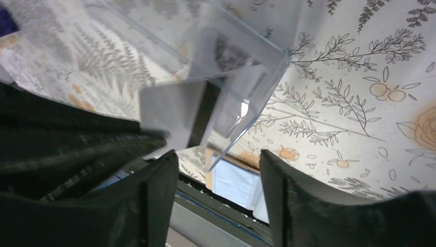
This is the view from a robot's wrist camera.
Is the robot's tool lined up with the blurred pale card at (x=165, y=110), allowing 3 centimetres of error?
No
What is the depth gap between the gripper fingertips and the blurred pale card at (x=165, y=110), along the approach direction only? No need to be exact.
1 centimetre
